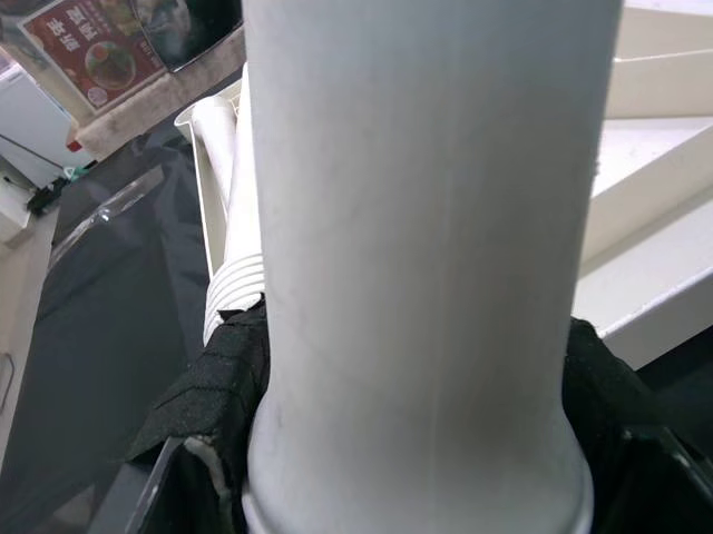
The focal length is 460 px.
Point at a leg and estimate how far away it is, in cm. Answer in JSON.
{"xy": [423, 224], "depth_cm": 5.6}
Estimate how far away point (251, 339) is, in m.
0.08
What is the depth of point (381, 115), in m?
0.05
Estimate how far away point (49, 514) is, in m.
0.26
